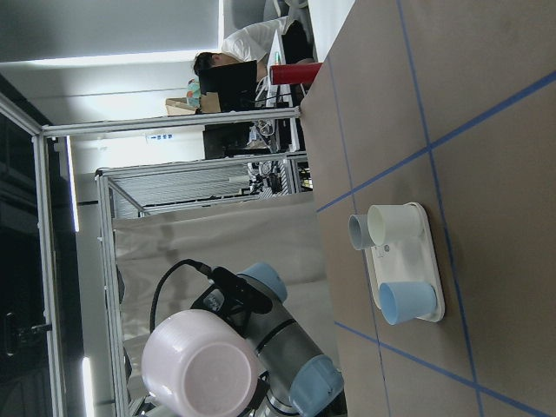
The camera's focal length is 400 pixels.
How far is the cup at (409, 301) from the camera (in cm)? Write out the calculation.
Physical span: about 10.1 cm
Edge pixels: (381, 304), (436, 299)
Span in pixels = sqrt((436 - 381)^2 + (304 - 299)^2) = 55 px
Distance = focal length * physical span / span in pixels = 400 * 10.1 / 55 = 73.5 cm
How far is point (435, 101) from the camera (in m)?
0.659
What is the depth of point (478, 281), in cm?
60.7
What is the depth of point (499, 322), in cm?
57.2
